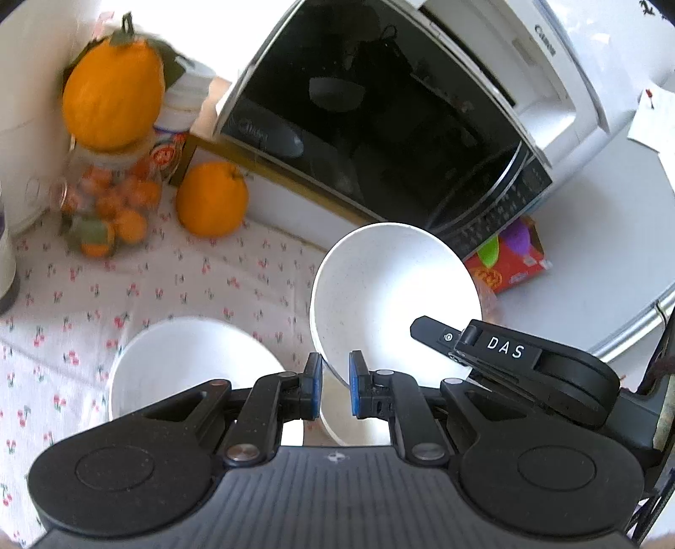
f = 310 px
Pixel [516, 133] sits 34cm from the camera.
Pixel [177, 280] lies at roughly 32cm from the camera.
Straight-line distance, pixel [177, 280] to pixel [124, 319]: 8cm.
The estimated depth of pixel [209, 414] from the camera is 7cm.
